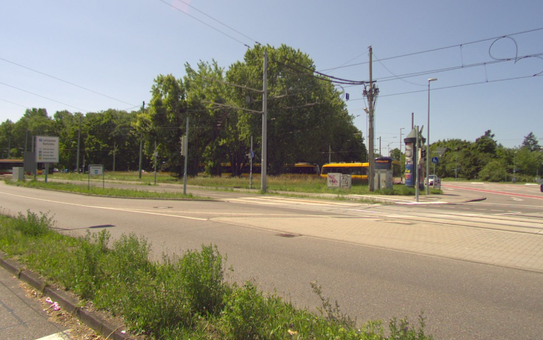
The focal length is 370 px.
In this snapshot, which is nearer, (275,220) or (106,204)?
(275,220)

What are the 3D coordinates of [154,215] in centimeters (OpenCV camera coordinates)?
(-411, 155, 1283)

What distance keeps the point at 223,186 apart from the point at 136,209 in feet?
70.8

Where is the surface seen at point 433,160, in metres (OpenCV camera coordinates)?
(14.49, -0.88, 34.09)

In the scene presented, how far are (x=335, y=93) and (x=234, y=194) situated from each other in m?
29.7

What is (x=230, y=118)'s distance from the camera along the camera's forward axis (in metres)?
47.8

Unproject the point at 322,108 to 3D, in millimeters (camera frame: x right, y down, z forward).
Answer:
(6724, -7892, 49080)

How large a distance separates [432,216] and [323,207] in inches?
203

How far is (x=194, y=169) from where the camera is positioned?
1936 inches

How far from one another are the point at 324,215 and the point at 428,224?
3.64 metres

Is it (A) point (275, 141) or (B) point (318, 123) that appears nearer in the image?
(B) point (318, 123)

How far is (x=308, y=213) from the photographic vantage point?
1543 centimetres

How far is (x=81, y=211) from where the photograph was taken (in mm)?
14028

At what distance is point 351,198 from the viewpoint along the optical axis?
82.6 feet

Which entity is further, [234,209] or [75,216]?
[234,209]

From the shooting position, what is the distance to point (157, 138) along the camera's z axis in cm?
4757

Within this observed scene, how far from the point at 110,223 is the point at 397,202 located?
1687cm

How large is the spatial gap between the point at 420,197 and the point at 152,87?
34.0 metres

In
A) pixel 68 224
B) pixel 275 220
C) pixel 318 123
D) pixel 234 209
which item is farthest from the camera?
pixel 318 123

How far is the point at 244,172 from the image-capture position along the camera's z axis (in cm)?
6987

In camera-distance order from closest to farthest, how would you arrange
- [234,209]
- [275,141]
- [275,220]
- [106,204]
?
[275,220] < [234,209] < [106,204] < [275,141]

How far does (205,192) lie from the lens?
100 ft

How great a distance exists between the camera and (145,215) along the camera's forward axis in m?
13.0
